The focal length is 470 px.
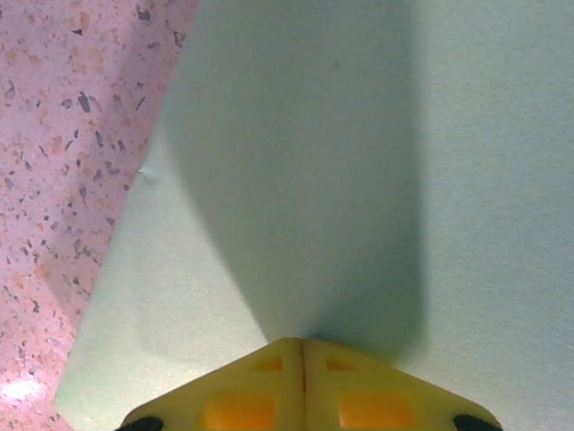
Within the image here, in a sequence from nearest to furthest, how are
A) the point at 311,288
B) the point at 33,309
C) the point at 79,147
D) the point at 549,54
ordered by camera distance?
the point at 549,54 < the point at 311,288 < the point at 79,147 < the point at 33,309

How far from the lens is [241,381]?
75 millimetres

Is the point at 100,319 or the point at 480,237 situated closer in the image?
the point at 480,237

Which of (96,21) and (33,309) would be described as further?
(33,309)

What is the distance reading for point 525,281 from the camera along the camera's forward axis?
0.234ft

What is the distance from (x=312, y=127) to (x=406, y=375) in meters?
0.044

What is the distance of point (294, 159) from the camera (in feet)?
0.274

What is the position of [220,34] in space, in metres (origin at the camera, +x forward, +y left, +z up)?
(0.087, 0.012, 0.034)

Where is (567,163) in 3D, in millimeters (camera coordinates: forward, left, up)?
(66, -40, 7)

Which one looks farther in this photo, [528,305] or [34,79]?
[34,79]

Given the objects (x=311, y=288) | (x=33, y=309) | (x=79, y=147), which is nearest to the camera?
(x=311, y=288)

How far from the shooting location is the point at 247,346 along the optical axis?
3.95 inches

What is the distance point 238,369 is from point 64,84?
80 millimetres

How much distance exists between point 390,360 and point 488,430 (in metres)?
0.025

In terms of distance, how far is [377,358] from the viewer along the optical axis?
8.6 centimetres

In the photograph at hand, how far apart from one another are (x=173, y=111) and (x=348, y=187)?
0.041m

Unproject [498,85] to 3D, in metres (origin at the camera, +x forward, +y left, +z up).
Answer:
(0.067, -0.031, 0.019)

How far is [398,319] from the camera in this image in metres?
0.082

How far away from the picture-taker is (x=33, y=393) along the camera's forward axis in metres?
0.141

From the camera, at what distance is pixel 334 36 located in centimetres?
7.6

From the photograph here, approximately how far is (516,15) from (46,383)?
0.480 ft

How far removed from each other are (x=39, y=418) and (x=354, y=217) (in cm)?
12.0

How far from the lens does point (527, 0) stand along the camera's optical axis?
64 mm
